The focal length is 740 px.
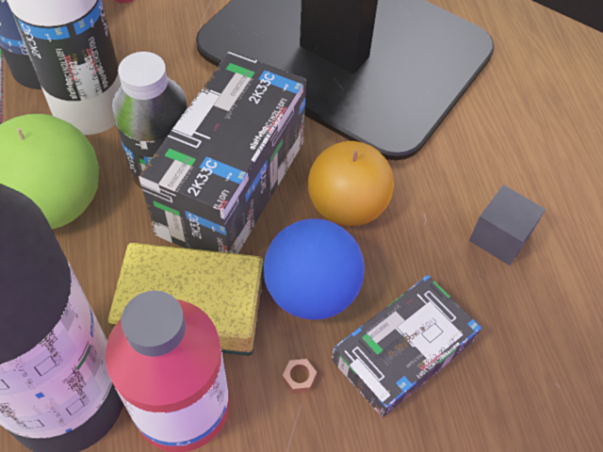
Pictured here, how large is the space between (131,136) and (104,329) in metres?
0.13

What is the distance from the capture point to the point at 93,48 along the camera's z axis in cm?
52.3

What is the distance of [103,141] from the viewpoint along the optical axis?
58.6 centimetres

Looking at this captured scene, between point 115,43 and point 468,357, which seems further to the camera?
point 115,43

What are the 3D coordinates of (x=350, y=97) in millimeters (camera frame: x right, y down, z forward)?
(39, -105, 604)

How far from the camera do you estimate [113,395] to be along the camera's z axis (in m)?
0.45

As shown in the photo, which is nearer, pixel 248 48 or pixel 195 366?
pixel 195 366

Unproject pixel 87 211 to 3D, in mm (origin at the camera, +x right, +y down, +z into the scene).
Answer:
(-159, -11, 552)

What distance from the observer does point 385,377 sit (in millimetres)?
466

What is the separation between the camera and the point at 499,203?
1.721 feet

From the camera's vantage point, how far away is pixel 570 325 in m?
0.52

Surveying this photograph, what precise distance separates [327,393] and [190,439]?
9.4 cm

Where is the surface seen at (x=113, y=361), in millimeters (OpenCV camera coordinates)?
(-98, 70, 386)

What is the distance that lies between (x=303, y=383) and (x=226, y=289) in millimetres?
79

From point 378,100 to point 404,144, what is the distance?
0.05 m

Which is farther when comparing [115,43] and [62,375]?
[115,43]

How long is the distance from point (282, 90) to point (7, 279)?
269mm

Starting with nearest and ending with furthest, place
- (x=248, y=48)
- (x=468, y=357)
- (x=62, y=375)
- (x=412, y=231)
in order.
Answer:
(x=62, y=375)
(x=468, y=357)
(x=412, y=231)
(x=248, y=48)

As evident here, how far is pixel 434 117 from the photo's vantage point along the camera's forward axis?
59.6cm

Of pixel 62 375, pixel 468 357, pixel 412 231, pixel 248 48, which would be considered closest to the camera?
pixel 62 375

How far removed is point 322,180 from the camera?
51.5cm

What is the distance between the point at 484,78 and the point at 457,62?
0.091 feet

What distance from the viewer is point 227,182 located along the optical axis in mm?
477
